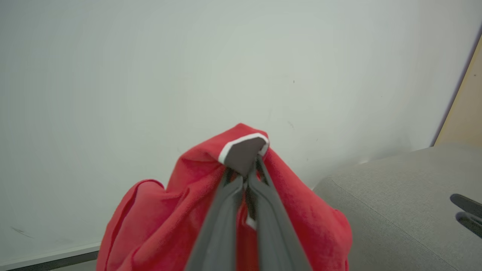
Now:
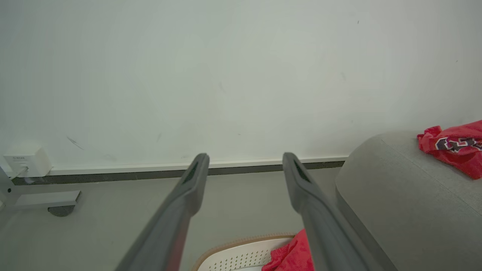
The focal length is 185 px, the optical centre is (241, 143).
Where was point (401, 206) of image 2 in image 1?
[360, 244]
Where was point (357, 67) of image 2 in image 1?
[300, 116]
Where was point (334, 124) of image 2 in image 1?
[292, 165]
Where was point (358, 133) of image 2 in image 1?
[315, 168]
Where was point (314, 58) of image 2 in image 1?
[263, 114]
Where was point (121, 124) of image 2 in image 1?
[75, 204]
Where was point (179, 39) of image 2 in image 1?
[133, 116]
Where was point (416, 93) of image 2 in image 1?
[354, 127]
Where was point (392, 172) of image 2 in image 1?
[346, 211]
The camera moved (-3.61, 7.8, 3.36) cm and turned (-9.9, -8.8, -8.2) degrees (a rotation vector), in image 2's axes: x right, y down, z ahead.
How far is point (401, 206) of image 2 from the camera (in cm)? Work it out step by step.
In image 1: (360, 244)
Lens distortion: too large to triangulate
Estimated depth: about 42.7 cm
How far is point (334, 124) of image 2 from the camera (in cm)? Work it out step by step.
In image 1: (292, 165)
Lens distortion: small
Without the rotation = (292, 165) rotated by (9.9, 8.8, 8.2) degrees = (322, 143)
Disparity in y = 143 - 124 = 19 px
Pixels from centre = 143 - 143 = 0 px
Depth = (focal length * move down - pixels from centre * move ahead) / disparity = (185 * 7.8 - 0 * 3.36) / 19 = (1443 - 0) / 19 = 1443 / 19 = 75.9 cm
